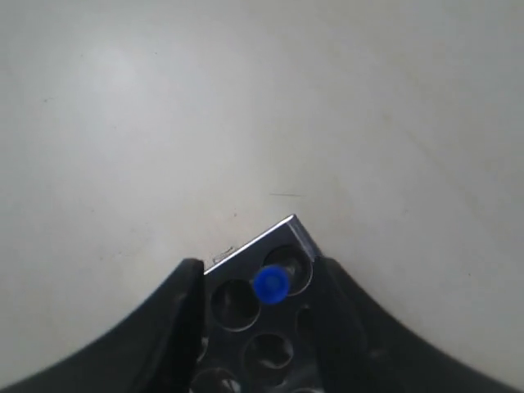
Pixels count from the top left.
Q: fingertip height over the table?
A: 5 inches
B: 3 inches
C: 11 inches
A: A
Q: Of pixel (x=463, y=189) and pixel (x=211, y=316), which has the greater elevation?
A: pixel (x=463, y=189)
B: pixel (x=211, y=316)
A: B
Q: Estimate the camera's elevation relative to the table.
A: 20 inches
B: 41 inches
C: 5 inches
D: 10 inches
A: D
